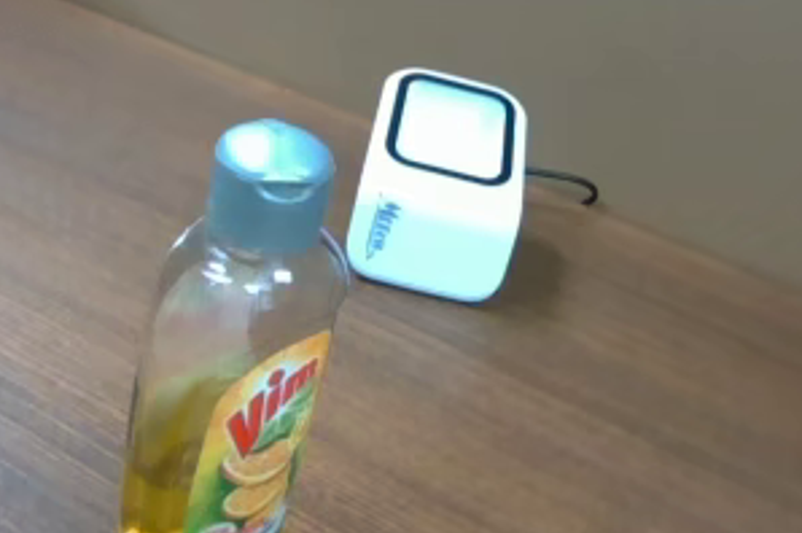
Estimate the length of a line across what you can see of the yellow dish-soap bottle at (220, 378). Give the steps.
Actual span ≈ 4.9 cm
Opposite edges: (141, 360), (313, 401)
Span in the image = √((313 − 141)² + (401 − 360)²) = 177 px
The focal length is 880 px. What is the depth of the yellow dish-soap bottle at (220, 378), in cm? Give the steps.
Distance from the camera = focal length × actual span / span in the image = 880 × 4.9 / 177 = 24.4 cm
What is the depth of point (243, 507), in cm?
25.4
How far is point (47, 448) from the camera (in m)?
0.33
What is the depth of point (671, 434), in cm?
42.2
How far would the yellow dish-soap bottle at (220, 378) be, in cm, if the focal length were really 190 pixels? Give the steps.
Distance from the camera = focal length × actual span / span in the image = 190 × 4.9 / 177 = 5.3 cm
